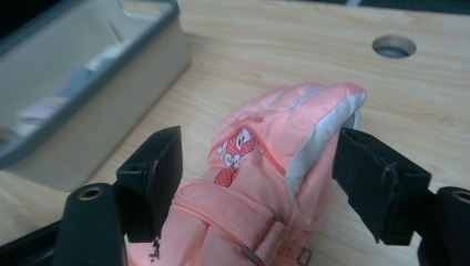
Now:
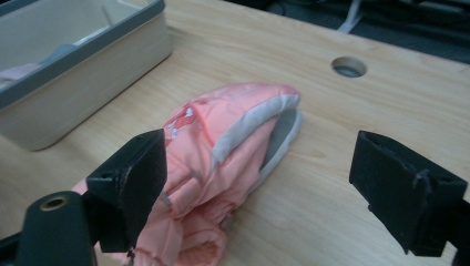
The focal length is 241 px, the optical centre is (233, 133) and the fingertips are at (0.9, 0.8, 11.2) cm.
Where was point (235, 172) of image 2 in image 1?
[316, 200]
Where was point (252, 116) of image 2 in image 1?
[323, 130]
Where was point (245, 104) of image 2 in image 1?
[311, 115]
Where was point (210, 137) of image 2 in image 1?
[278, 163]
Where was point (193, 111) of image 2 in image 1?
[250, 133]
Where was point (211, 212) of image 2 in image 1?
[288, 246]
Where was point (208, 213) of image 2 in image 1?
[286, 248]
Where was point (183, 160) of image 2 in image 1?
[259, 199]
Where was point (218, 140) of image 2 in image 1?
[290, 165]
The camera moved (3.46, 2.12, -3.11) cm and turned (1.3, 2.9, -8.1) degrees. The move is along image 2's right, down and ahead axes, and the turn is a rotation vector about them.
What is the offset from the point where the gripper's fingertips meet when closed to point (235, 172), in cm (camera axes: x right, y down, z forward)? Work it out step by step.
Same point in image 1: (316, 200)
Lens distortion: small
With the camera's turn undone = (316, 200) rotated by (-1.3, -2.9, 8.1) degrees = (293, 215)
Parallax in x = 293 - 235 = 58 px
Pixels from centre = 293 - 233 = 60 px
Depth = (focal length * move right - pixels from centre * move ahead) / parallax = (241 * 3.46 - 60 * (-3.11)) / 58 = (833.86 - (-186.6)) / 58 = 1020.46 / 58 = 17.6 cm
Right of the camera = (x - centre x) * depth / focal length = (235 - 233) * 17.6 / 241 = 0.1 cm
Down from the camera = (y - centre y) * depth / focal length = (172 - 133) * 17.6 / 241 = 2.8 cm
Offset = (right, down, depth) - fingertips = (0.1, 2.8, 17.6) - (0.9, 0.8, 11.2) = (-0.8, 2.0, 6.4) cm
If I closed now, would that point be between the fingertips? no
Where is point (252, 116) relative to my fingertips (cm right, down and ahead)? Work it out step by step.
Same point in image 1: (323, 130)
Lens distortion: small
With the camera's turn undone = (323, 130) rotated by (-1.3, -2.9, 8.1) degrees = (309, 147)
Parallax in x = 309 - 252 = 57 px
Pixels from centre = 309 - 233 = 76 px
Depth = (focal length * move right - pixels from centre * move ahead) / parallax = (241 * 3.46 - 76 * (-3.11)) / 57 = (833.86 - (-236.36)) / 57 = 1070.22 / 57 = 18.8 cm
Right of the camera = (x - centre x) * depth / focal length = (252 - 233) * 18.8 / 241 = 1.5 cm
Down from the camera = (y - centre y) * depth / focal length = (116 - 133) * 18.8 / 241 = -1.3 cm
Offset = (right, down, depth) - fingertips = (1.5, -1.3, 18.8) - (0.9, 0.8, 11.2) = (0.6, -2.1, 7.6) cm
If I closed now, would that point be between the fingertips? no
